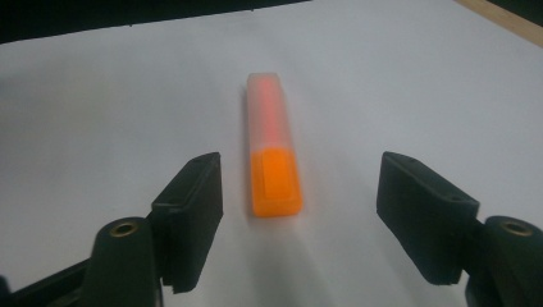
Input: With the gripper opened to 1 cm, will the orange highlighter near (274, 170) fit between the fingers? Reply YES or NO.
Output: NO.
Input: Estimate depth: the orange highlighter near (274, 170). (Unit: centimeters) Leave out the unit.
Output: 15.3
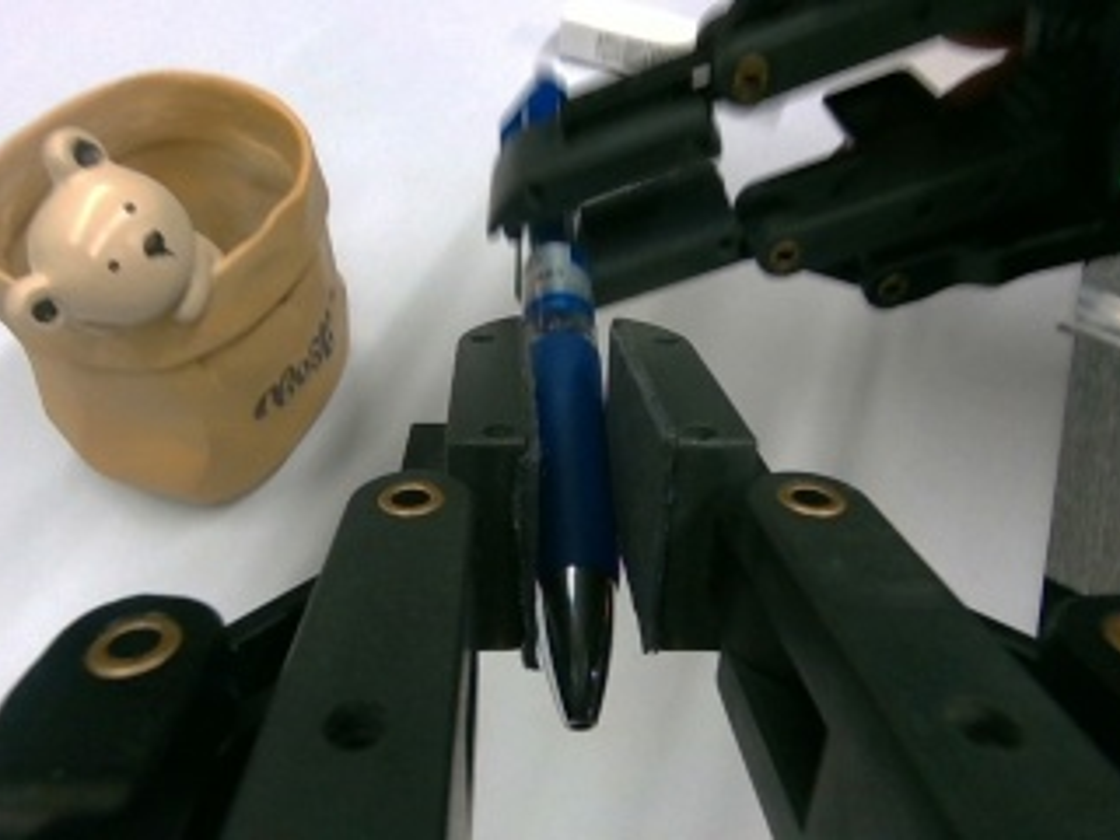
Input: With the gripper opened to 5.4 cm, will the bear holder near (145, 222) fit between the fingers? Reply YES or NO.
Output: NO.
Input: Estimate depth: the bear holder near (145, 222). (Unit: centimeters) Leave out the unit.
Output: 13.0
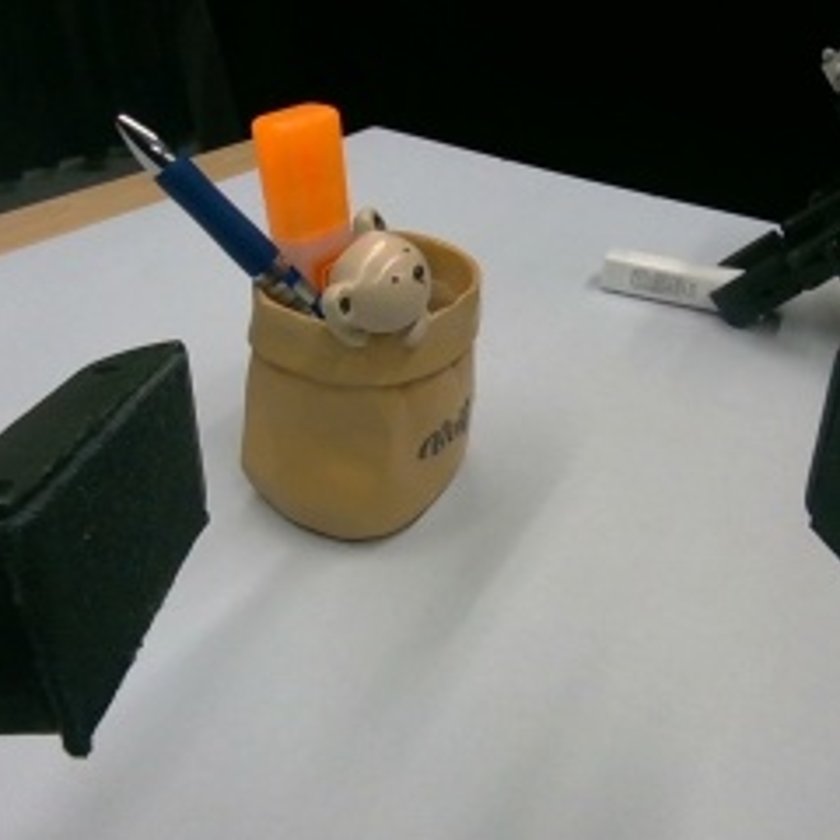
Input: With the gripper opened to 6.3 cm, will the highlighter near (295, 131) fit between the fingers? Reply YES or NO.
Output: YES.
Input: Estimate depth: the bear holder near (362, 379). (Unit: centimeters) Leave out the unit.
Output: 21.9
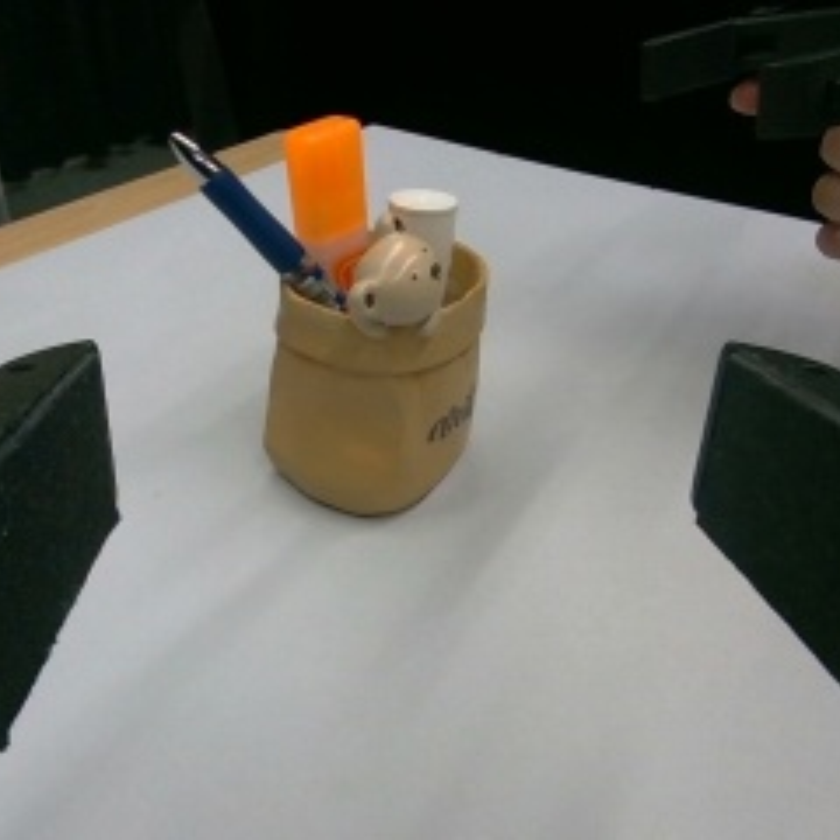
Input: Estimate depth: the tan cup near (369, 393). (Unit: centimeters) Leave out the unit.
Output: 24.8
